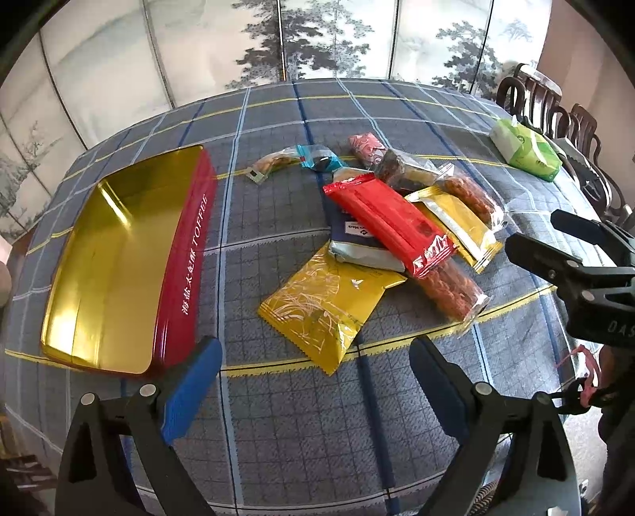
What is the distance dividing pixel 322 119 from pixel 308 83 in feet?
0.663

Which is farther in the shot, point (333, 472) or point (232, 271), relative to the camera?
point (232, 271)

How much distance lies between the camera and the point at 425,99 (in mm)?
399

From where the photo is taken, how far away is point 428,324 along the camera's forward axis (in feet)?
0.567

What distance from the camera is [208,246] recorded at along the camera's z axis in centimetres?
21.3

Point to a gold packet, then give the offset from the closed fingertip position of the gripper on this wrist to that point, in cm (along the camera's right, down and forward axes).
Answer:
(322, 306), offset (0.4, -1.0, 3.4)

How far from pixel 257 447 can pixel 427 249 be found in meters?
0.185

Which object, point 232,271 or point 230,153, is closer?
point 232,271

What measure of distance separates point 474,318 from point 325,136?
11.09 inches

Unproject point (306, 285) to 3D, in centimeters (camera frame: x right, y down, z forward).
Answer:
(-0.7, 1.2, 17.5)

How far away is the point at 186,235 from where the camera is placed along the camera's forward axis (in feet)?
0.567

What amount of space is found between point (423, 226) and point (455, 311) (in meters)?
0.071

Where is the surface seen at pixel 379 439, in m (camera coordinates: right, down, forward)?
(0.041, 0.112, 0.130)

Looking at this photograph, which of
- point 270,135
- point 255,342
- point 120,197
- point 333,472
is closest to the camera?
point 333,472

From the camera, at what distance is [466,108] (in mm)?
402

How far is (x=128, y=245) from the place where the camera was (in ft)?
0.710

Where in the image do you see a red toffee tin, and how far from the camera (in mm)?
[119,258], 208 mm

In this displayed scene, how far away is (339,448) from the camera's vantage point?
0.423 ft

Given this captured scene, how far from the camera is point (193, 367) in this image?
80 mm
